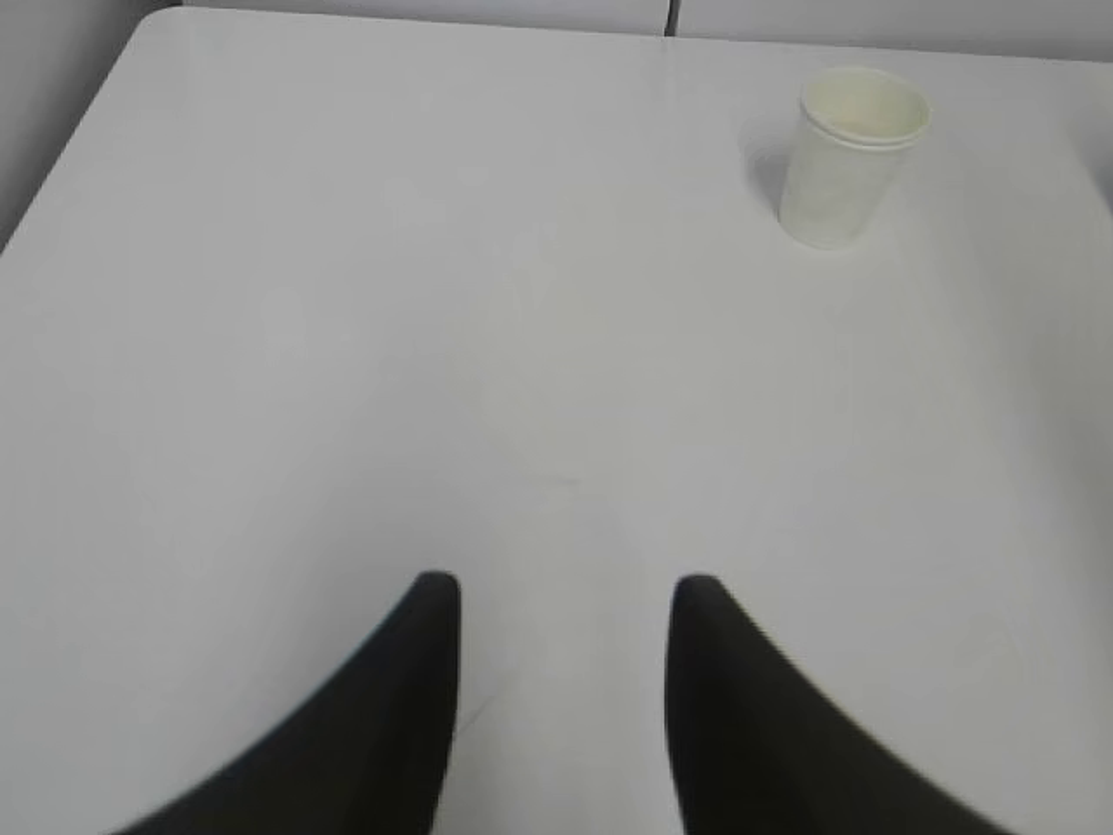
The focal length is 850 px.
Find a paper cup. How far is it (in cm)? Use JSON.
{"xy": [863, 117], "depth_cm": 51.4}
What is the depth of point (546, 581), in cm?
37.0
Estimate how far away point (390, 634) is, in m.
0.098
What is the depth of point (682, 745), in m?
0.108
